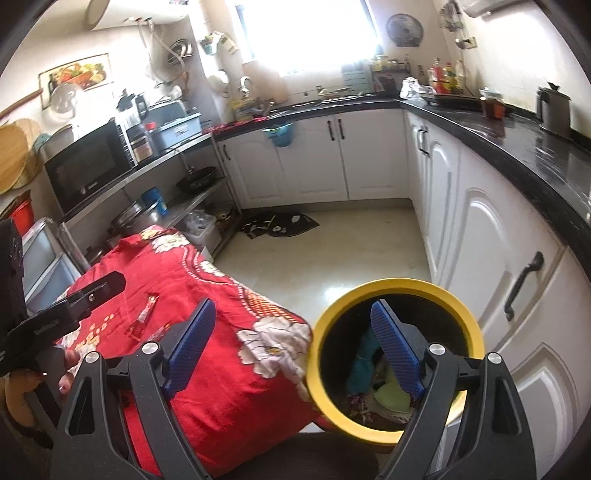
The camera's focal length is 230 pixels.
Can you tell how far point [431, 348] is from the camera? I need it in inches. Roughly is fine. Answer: 3 inches
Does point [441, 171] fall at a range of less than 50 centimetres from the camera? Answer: nope
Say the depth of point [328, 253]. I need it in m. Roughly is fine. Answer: 1.29 metres
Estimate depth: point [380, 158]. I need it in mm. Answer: 1245 millimetres
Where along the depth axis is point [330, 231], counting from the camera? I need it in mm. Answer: 1439 millimetres
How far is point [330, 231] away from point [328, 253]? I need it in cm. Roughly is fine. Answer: 20 centimetres
